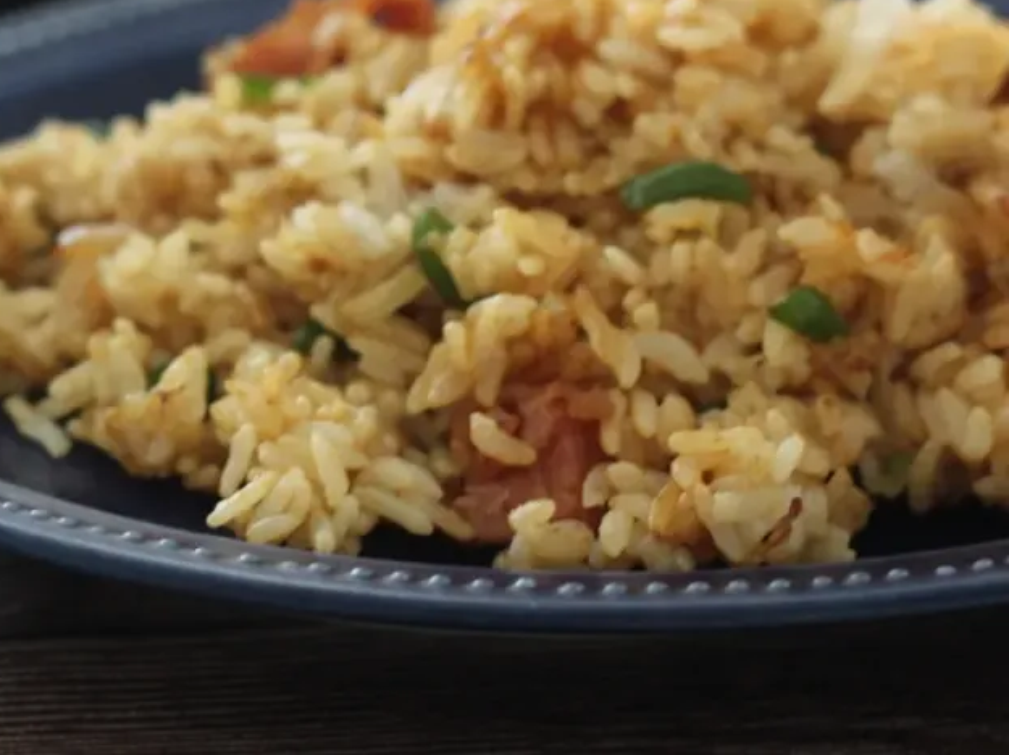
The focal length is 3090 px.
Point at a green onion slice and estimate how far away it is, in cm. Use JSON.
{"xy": [686, 186], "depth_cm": 38.7}
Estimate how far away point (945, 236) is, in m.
0.381
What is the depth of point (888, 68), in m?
0.391
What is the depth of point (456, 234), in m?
0.386
